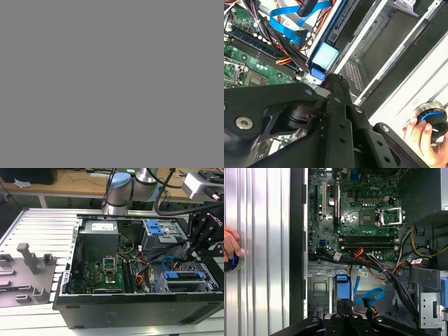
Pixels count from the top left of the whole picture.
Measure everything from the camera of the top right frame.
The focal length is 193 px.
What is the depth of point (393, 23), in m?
0.304
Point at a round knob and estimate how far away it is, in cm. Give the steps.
Location: (433, 118)
Edge pixels: (423, 103), (444, 134)
Span in the image = sqrt((444 - 423)^2 + (134 - 103)^2) = 37 px
True span ≈ 7.6 cm
Depth = focal length * true span / span in the image = 193 * 7.6 / 37 = 39.6 cm
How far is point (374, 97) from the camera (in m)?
0.224
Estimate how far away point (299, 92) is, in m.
0.107
